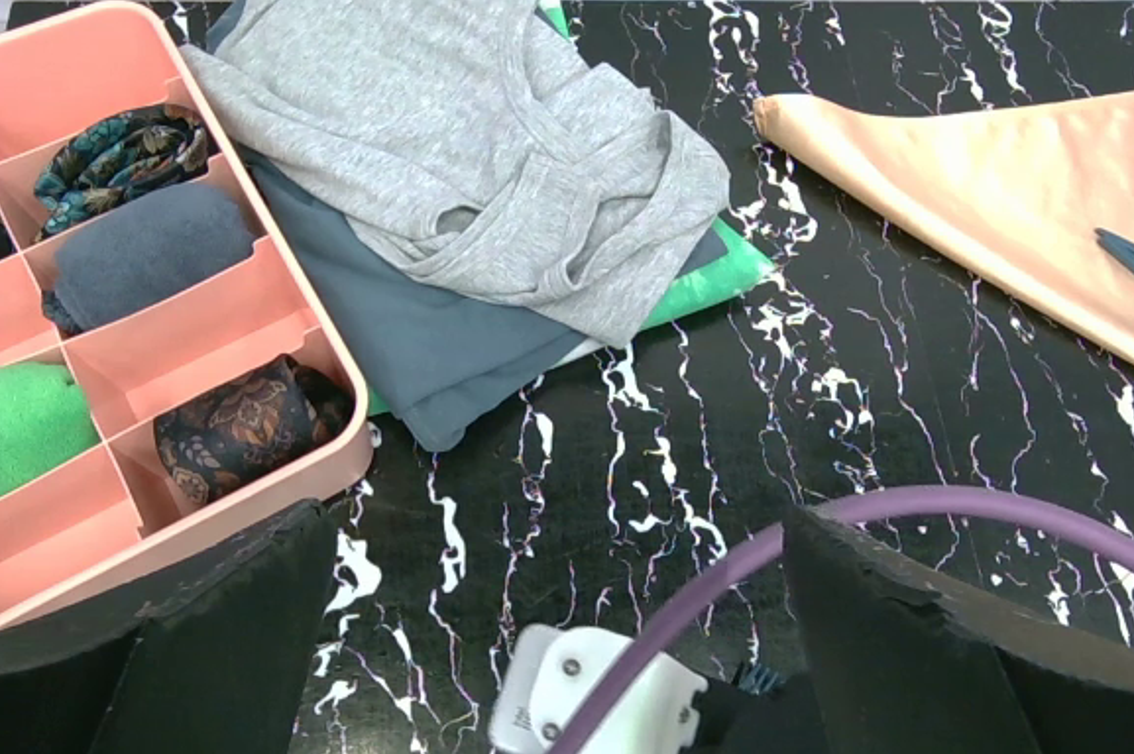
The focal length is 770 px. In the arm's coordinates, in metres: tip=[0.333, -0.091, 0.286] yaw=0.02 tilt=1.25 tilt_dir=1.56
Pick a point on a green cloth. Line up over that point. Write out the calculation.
Green cloth: pixel (12, 421)
Going straight down, the gripper lands at: (526, 653)
Error right in the picture ≈ -0.237 m
Error up in the picture ≈ 0.089 m
Picture right, in the arm's axes = (cos(yaw), sin(yaw)) = (cos(0.02), sin(0.02)) = (1.000, 0.020)
Picture up, in the arm's axes = (-sin(yaw), cos(yaw)) = (-0.020, 1.000)
Move = error right * picture right + error up * picture up = -0.237 * (1.000, 0.020) + 0.089 * (-0.020, 1.000) = (-0.239, 0.084) m
New position = tip + move = (0.333, -0.091) + (-0.239, 0.084) = (0.094, -0.007) m
Distance to move = sqrt((-0.239)^2 + 0.084^2) = 0.253 m
Lined up before moving (within 0.02 m)? 0.253 >= 0.02, so no
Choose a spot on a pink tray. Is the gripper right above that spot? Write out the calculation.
Pink tray: pixel (101, 523)
Going straight down, the gripper lands at: (526, 653)
Error right in the picture ≈ -0.228 m
Error up in the picture ≈ 0.062 m
Picture right, in the arm's axes = (cos(yaw), sin(yaw)) = (cos(0.02), sin(0.02)) = (1.000, 0.020)
Picture up, in the arm's axes = (-sin(yaw), cos(yaw)) = (-0.020, 1.000)
Move = error right * picture right + error up * picture up = -0.228 * (1.000, 0.020) + 0.062 * (-0.020, 1.000) = (-0.229, 0.057) m
New position = tip + move = (0.333, -0.091) + (-0.229, 0.057) = (0.104, -0.034) m
Distance to move = sqrt((-0.229)^2 + 0.057^2) = 0.236 m
Lined up (within 0.02 m)? 0.236 >= 0.02, so no
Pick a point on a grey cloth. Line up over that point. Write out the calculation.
Grey cloth: pixel (397, 77)
Going straight down, the gripper lands at: (526, 653)
Error right in the picture ≈ -0.090 m
Error up in the picture ≈ 0.326 m
Picture right, in the arm's axes = (cos(yaw), sin(yaw)) = (cos(0.02), sin(0.02)) = (1.000, 0.020)
Picture up, in the arm's axes = (-sin(yaw), cos(yaw)) = (-0.020, 1.000)
Move = error right * picture right + error up * picture up = -0.090 * (1.000, 0.020) + 0.326 * (-0.020, 1.000) = (-0.097, 0.324) m
New position = tip + move = (0.333, -0.091) + (-0.097, 0.324) = (0.236, 0.233) m
Distance to move = sqrt((-0.097)^2 + 0.324^2) = 0.338 m
Lined up before moving (within 0.02 m)? 0.338 >= 0.02, so no
